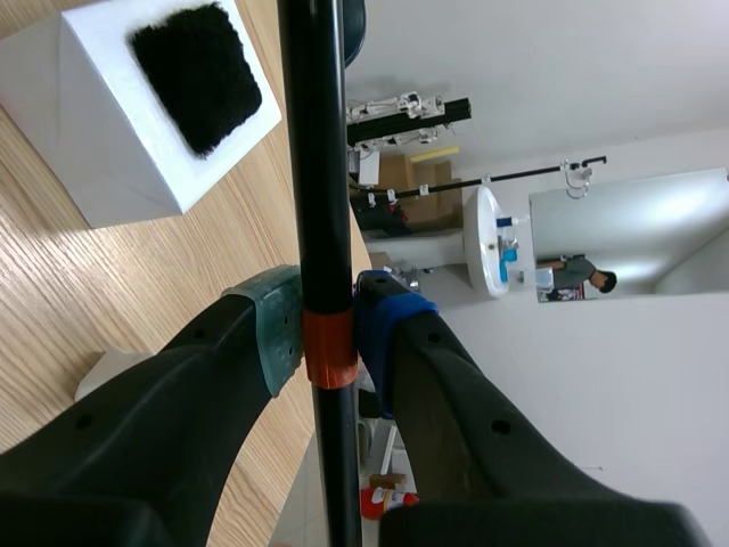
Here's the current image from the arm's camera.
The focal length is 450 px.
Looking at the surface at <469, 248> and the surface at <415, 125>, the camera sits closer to the surface at <415, 125>.
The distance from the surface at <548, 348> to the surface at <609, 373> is 1 ft.
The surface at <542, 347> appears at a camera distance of 8 ft.
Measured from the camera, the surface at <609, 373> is 7 ft away.
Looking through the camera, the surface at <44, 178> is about 1 ft away.
